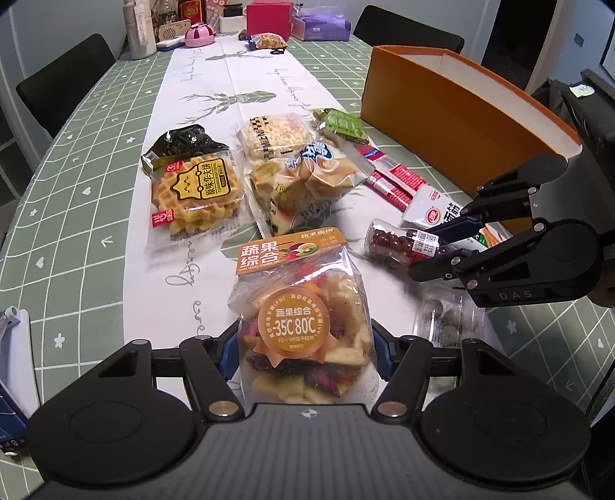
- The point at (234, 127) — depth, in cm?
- 34.8 cm
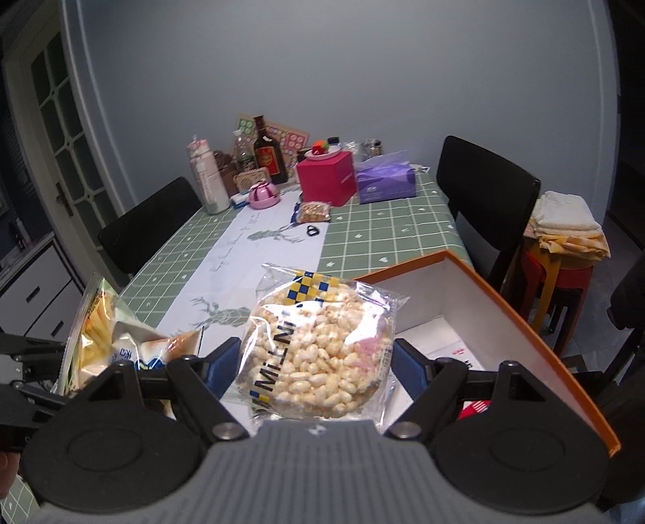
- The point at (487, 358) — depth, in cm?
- 30.3 cm
